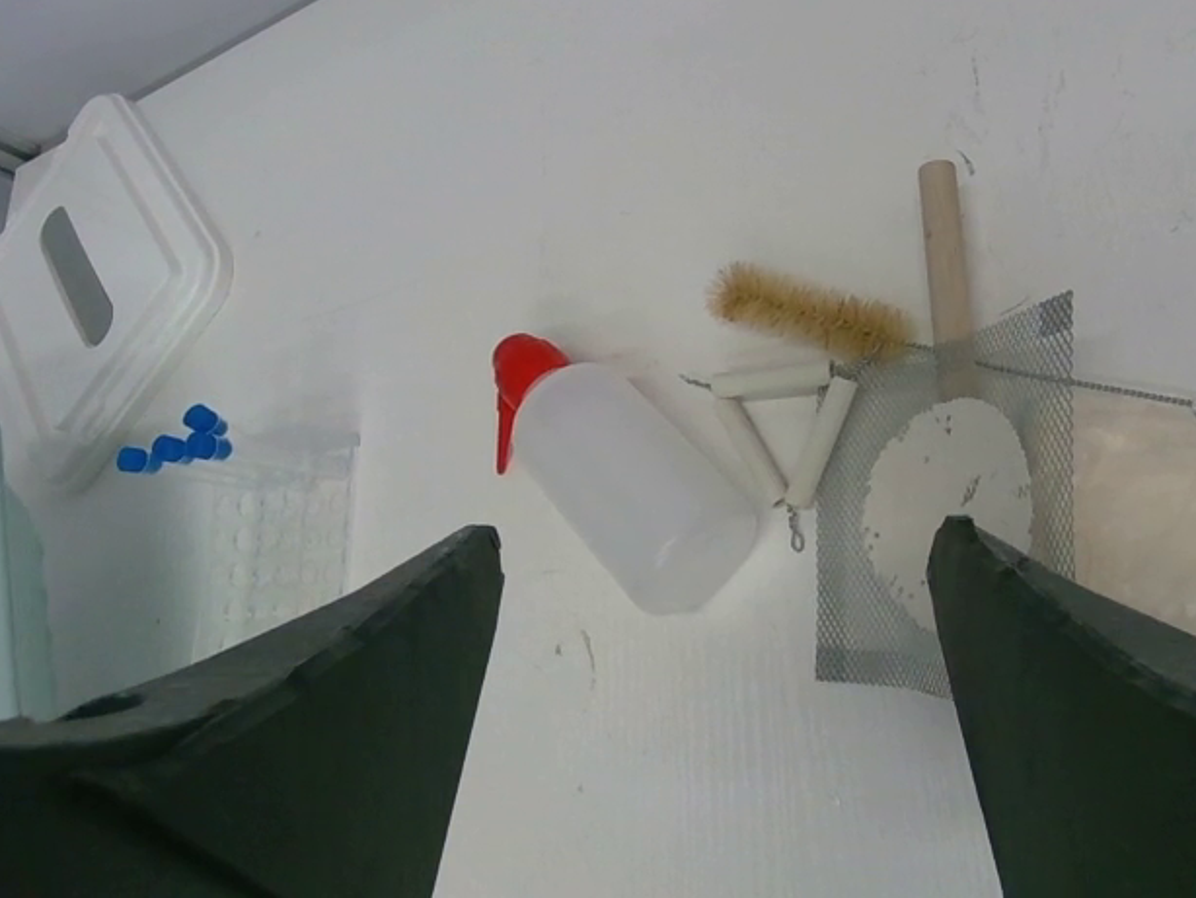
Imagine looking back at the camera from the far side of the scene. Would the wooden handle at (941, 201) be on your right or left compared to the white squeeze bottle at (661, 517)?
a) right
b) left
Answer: b
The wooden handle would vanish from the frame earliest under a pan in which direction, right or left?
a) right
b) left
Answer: b
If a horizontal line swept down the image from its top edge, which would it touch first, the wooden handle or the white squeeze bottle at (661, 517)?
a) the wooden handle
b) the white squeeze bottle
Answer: a
